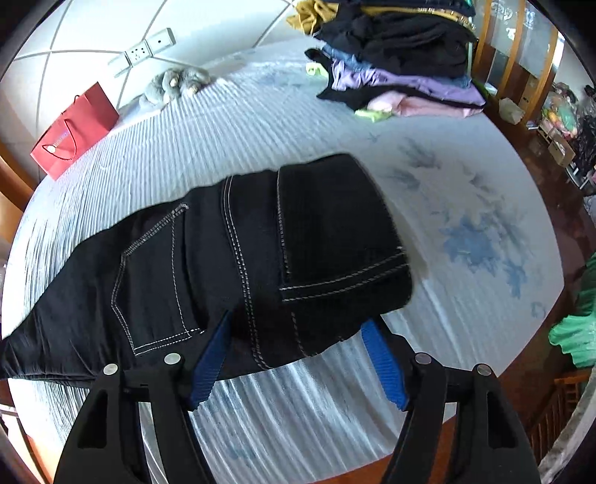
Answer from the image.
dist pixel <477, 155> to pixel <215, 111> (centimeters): 41.4
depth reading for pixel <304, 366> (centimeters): 15.8
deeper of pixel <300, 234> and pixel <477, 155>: pixel <477, 155>
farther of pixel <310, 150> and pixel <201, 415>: pixel <310, 150>
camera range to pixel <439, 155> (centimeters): 23.1
